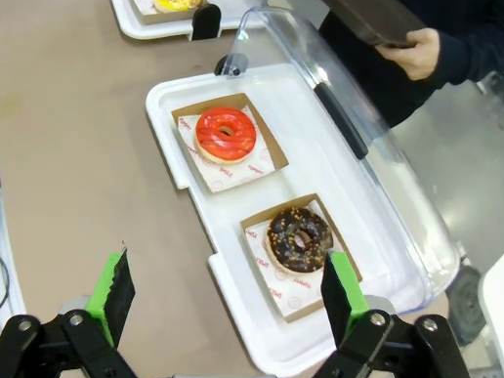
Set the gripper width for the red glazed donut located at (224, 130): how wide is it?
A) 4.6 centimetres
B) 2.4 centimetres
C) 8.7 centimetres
C
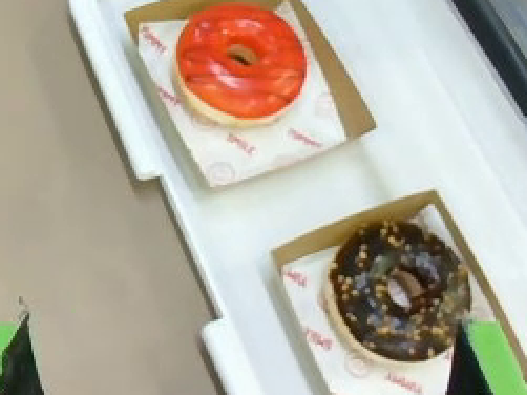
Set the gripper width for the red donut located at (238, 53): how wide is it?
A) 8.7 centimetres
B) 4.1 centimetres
A
